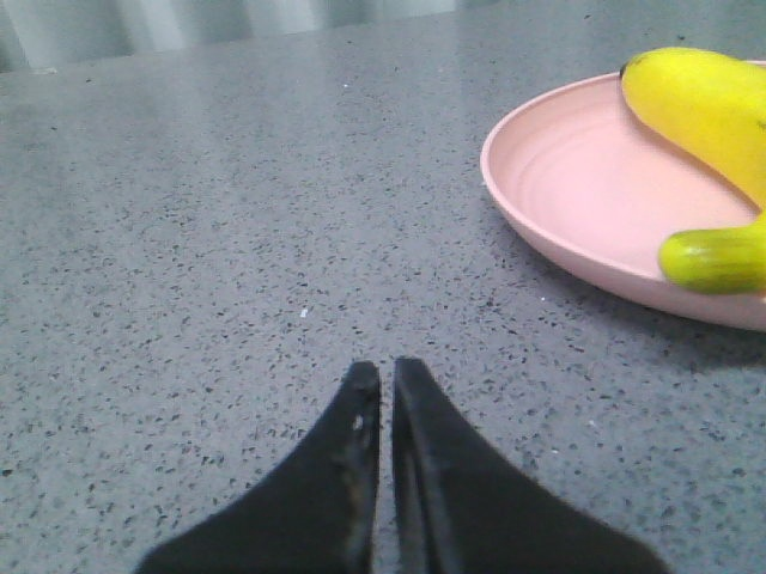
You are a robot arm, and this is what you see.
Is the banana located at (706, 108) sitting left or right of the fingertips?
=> right
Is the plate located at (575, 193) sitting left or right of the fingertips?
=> right
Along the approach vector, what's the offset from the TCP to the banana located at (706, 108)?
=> 5.7 in
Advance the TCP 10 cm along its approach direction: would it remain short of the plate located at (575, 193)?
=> yes
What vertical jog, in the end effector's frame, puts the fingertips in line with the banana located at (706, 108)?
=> up: 1.8 in
